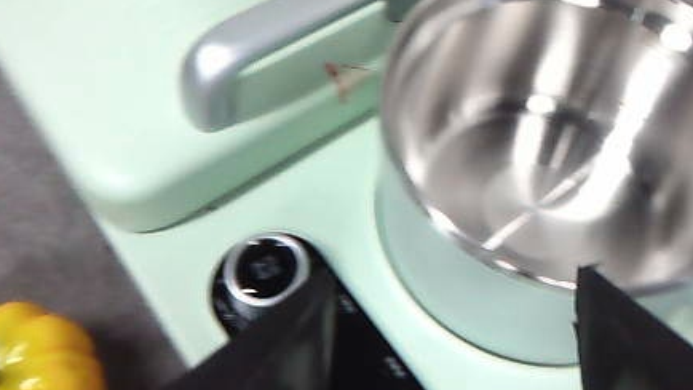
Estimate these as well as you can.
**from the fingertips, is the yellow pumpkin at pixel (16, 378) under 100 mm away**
no

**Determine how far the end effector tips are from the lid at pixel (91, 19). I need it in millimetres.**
Close to 293 mm.

